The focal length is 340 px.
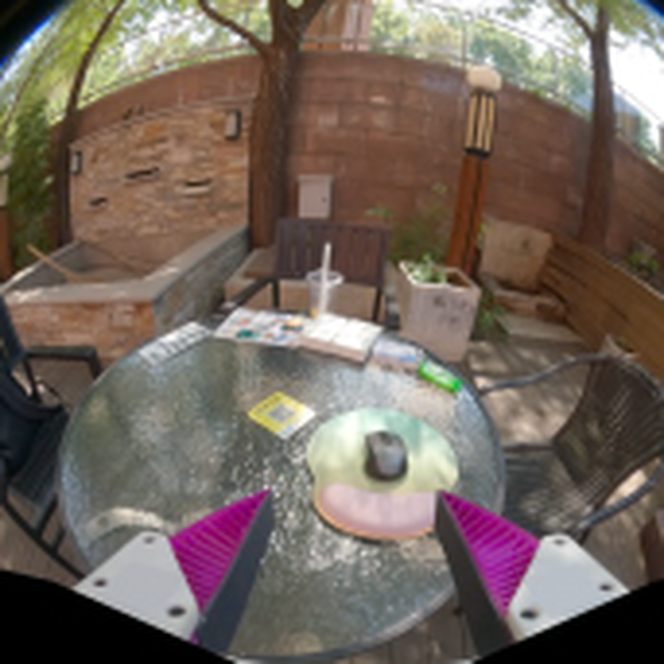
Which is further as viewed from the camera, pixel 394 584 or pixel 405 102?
pixel 405 102

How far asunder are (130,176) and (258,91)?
5.723 feet

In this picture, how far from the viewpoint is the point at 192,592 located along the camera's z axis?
0.06 m

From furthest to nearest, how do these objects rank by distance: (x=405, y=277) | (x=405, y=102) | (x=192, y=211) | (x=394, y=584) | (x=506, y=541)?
(x=192, y=211), (x=405, y=102), (x=405, y=277), (x=394, y=584), (x=506, y=541)

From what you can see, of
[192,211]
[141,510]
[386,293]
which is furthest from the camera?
[192,211]

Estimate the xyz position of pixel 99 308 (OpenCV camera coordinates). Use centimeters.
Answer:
(-149.5, -19.7, 179.3)

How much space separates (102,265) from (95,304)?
7.975 feet

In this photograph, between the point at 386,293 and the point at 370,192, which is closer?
the point at 386,293

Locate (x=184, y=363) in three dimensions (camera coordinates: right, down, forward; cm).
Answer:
(-31.4, 5.8, 67.2)

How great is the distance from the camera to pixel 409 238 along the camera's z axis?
332.5 centimetres

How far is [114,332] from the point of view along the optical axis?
187.0 cm

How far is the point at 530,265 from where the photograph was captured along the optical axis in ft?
11.03

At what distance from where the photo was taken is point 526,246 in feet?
10.72

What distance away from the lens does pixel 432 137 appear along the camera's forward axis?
3019 mm

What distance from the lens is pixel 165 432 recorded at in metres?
0.49

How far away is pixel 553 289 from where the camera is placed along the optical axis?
3126 millimetres

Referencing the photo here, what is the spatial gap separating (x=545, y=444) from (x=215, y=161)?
3.61m

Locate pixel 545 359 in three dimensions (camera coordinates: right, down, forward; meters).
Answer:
(1.647, 0.169, 2.256)

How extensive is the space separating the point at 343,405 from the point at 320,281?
0.34 meters

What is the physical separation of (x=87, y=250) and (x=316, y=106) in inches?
130.46

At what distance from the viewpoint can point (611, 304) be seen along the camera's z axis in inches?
84.97

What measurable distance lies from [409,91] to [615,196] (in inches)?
97.91

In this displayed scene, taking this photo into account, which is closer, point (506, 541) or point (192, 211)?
point (506, 541)
